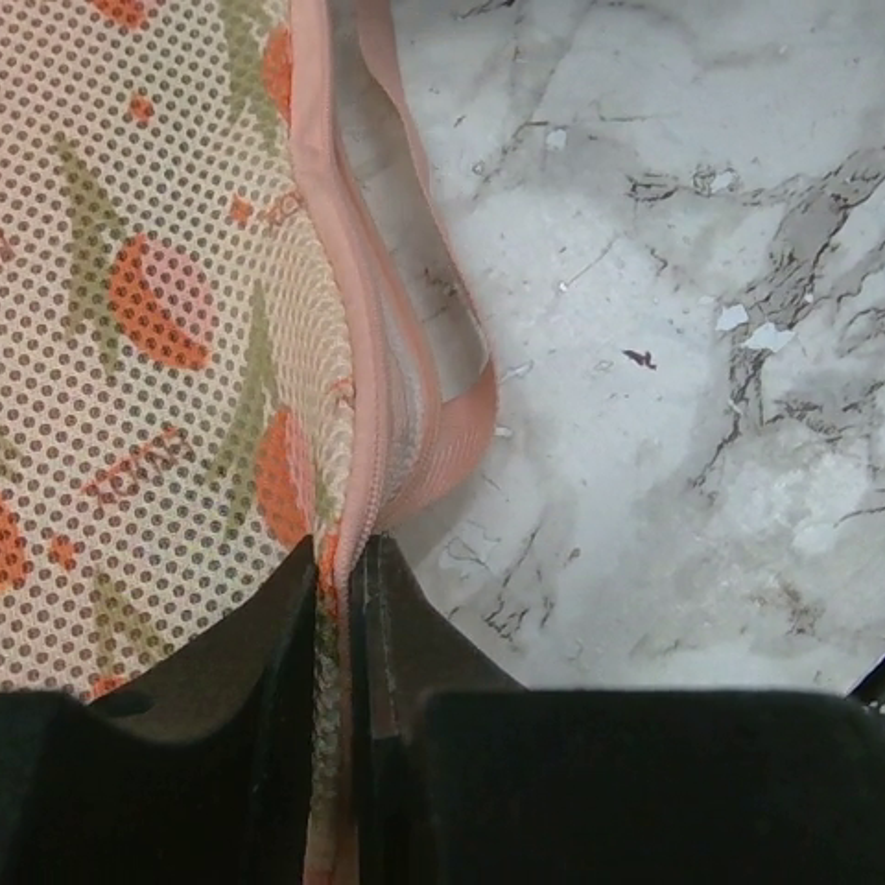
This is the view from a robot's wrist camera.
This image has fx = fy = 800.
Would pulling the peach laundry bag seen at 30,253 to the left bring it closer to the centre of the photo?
No
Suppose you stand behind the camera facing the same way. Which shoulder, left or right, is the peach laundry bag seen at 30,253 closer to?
Left
